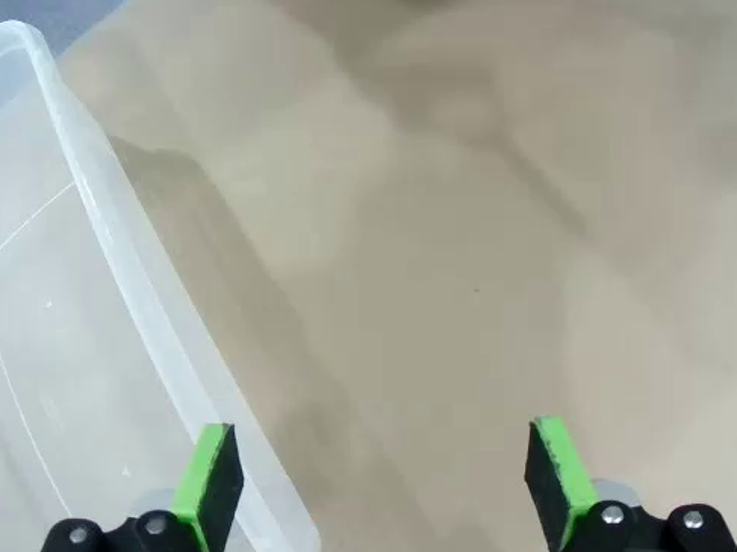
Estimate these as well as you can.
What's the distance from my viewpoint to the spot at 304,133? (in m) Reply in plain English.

From the lens, the spot at 304,133 is about 0.287 m away.

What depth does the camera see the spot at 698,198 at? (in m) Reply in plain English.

The picture puts the spot at 698,198 at a depth of 0.250 m.

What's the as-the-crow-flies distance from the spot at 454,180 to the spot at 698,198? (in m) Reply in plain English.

The spot at 454,180 and the spot at 698,198 sit about 0.132 m from each other.

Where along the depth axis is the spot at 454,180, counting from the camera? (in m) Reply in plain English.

Seen from the camera, the spot at 454,180 lies at a depth of 0.270 m.

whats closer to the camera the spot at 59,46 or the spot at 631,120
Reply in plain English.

Comparing the spot at 59,46 with the spot at 631,120, the nearer to the camera is the spot at 631,120.

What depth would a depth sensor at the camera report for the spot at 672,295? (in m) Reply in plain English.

The camera is separated from the spot at 672,295 by 0.245 m.

